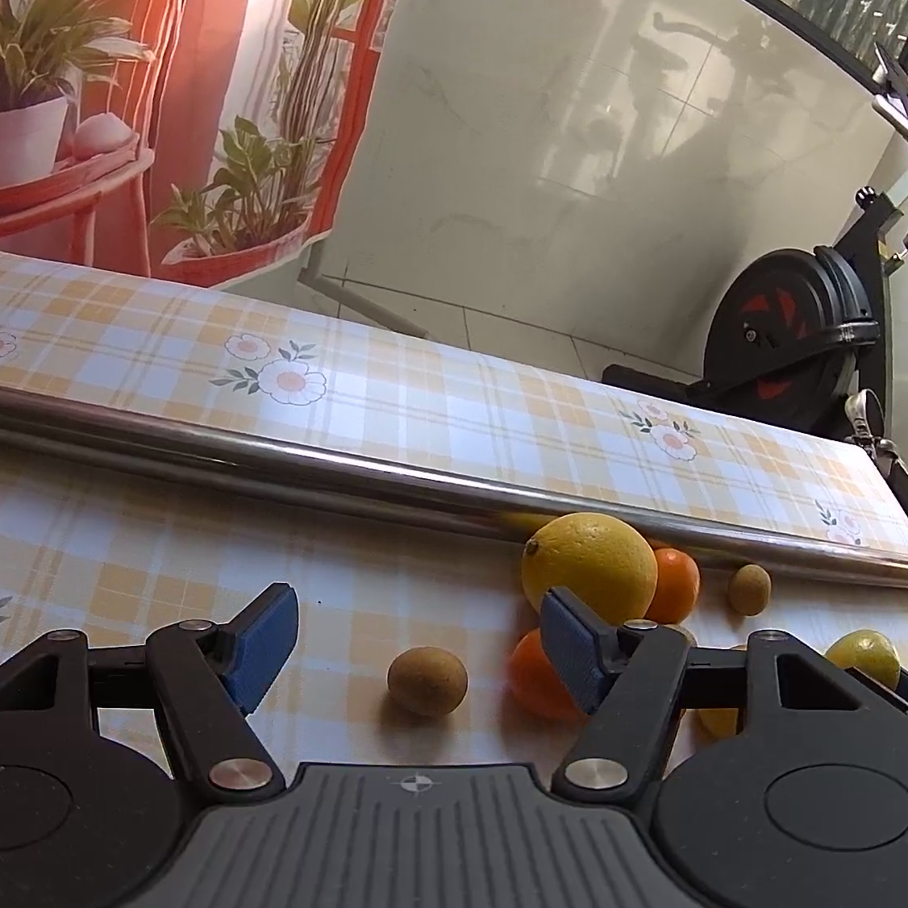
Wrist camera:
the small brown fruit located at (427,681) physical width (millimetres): 30
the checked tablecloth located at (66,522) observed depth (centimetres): 22.4
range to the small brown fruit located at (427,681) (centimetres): 20.5
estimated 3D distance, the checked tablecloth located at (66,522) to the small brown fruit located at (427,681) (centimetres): 16.2
